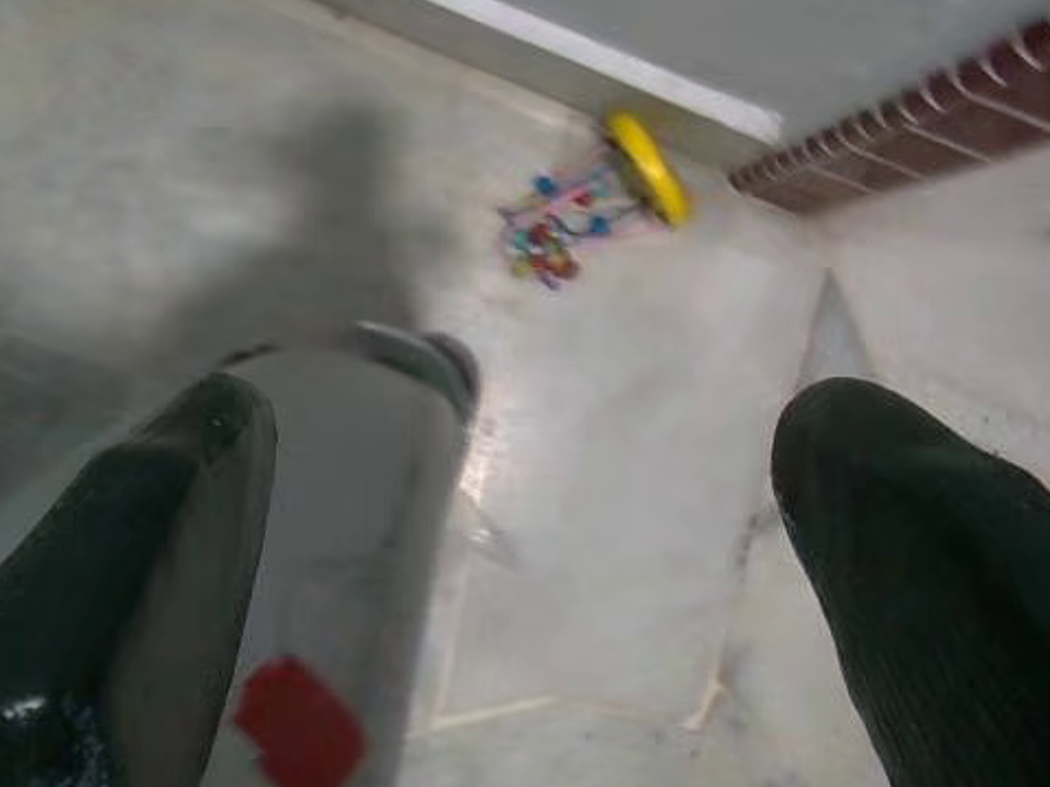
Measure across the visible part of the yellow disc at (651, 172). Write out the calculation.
Physical span ≈ 8.3 cm
Opposite edges: (613, 112), (683, 221)
Span in pixels = sqrt((683 - 613)^2 + (221 - 112)^2) = 130 px
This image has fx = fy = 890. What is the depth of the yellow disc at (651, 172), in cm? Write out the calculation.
Depth = focal length * physical span / span in pixels = 890 * 8.3 / 130 = 56.8 cm
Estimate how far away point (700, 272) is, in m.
0.637
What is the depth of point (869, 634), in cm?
8.1
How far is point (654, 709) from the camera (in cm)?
65.2
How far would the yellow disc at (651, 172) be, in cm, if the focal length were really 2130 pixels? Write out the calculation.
Depth = focal length * physical span / span in pixels = 2130 * 8.3 / 130 = 136.0 cm
